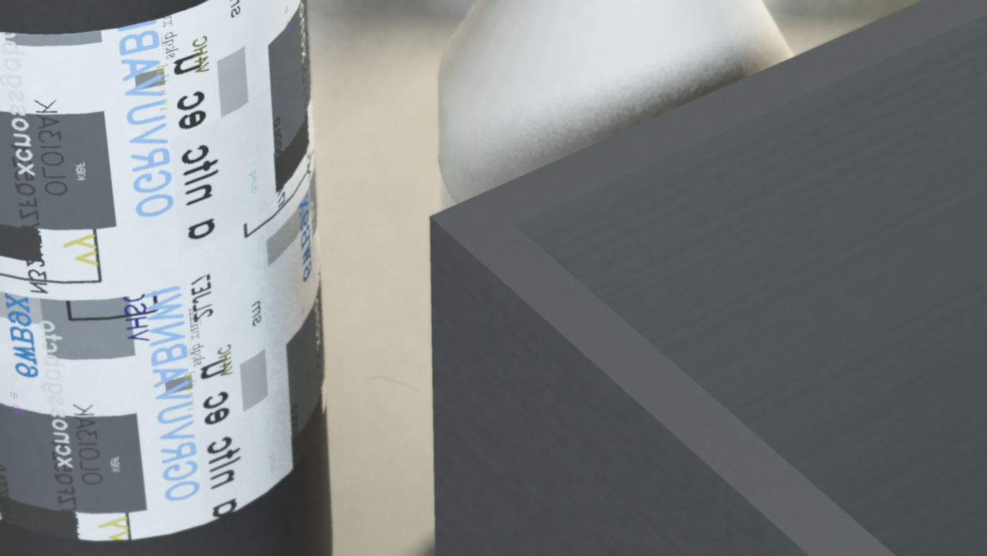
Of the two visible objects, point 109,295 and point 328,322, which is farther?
point 328,322

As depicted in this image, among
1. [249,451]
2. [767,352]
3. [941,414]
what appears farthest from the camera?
[249,451]

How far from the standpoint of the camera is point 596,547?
1.190 feet

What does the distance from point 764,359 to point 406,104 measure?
27.0 centimetres

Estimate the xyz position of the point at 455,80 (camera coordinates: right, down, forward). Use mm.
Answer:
(-6, -33, 472)

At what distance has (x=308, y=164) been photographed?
19.26 inches

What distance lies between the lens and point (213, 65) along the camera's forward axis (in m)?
0.448

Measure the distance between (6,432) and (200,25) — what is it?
9.2cm

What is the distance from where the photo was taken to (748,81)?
390mm

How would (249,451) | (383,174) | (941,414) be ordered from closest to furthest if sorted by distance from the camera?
(941,414) → (249,451) → (383,174)

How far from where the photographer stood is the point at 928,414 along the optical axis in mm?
452

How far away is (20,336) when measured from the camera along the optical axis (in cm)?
47.4

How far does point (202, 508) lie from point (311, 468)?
3.0 centimetres

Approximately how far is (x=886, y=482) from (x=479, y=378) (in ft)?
0.353

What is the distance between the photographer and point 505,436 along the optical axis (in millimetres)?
373

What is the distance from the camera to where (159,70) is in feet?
1.451

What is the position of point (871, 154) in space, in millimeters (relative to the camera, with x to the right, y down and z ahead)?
(54, -18, 404)

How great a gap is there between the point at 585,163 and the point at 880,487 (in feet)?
0.349

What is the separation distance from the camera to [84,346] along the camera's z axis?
47.4 cm

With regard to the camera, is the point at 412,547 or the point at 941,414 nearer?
the point at 941,414

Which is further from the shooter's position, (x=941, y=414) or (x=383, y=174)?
(x=383, y=174)

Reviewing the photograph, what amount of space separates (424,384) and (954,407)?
166 mm

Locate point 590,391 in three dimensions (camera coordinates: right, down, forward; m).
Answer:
(0.012, 0.014, 0.348)
